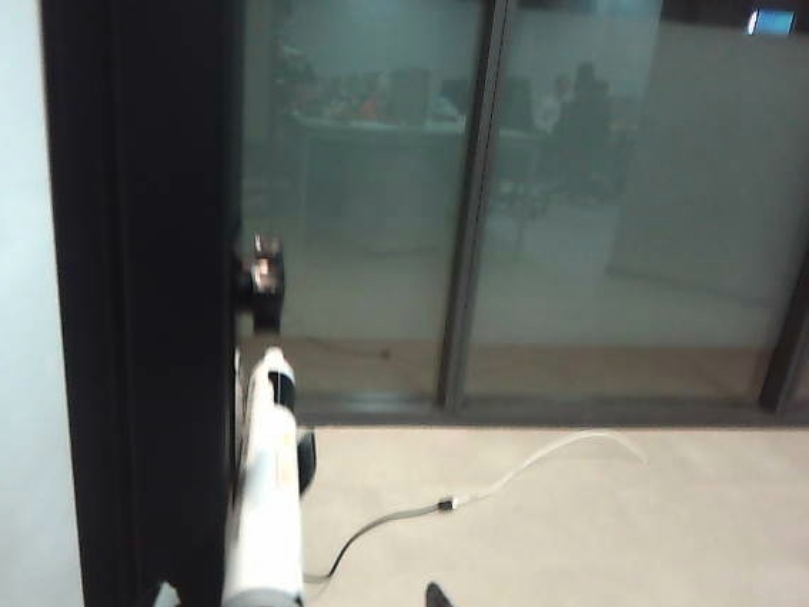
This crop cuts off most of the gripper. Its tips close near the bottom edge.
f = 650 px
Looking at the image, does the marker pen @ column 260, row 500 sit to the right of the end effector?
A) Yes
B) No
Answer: B
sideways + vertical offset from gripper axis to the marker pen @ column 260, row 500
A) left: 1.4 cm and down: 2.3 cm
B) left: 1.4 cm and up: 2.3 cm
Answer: A
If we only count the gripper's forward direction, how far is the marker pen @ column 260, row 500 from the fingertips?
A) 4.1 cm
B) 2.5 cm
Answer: A
